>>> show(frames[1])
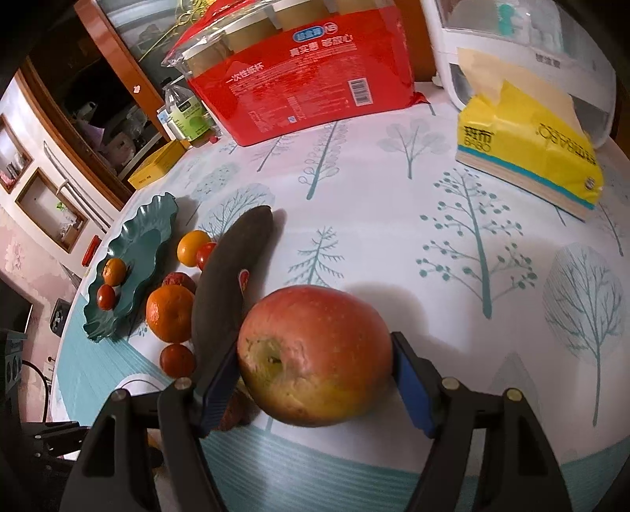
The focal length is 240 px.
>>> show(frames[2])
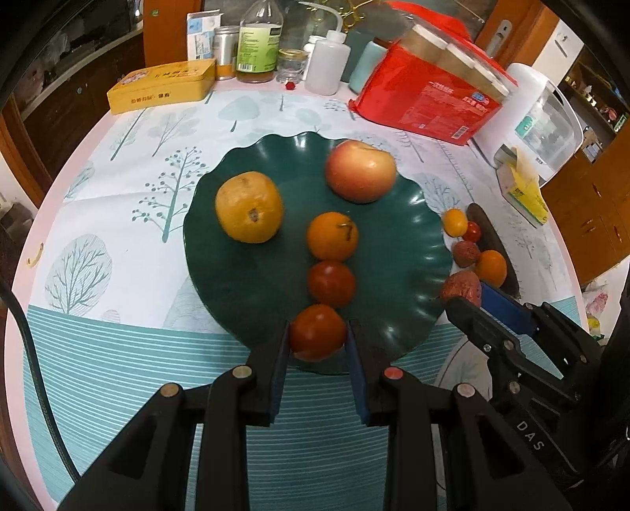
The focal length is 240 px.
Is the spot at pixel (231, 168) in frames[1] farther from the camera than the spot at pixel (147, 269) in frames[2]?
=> yep
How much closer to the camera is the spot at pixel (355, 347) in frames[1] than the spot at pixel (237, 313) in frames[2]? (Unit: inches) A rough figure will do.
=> 3 in
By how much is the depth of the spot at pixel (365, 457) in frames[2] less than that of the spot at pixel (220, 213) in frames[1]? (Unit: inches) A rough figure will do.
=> 4 in
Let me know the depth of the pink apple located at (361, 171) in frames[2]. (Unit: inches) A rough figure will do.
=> 8 in
